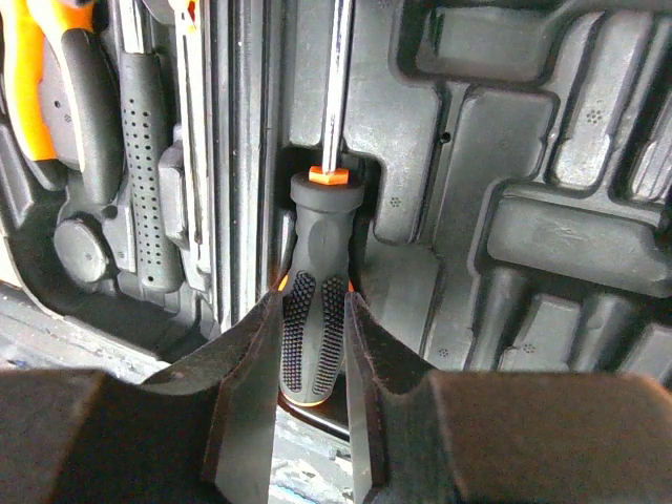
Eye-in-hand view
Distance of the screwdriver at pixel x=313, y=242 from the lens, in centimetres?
13.5 centimetres
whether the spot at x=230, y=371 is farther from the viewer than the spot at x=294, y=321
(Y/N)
N
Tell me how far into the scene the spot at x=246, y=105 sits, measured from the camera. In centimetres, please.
13.2 centimetres
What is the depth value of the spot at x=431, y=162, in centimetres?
12.2 centimetres
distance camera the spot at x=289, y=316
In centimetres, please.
14.8 centimetres
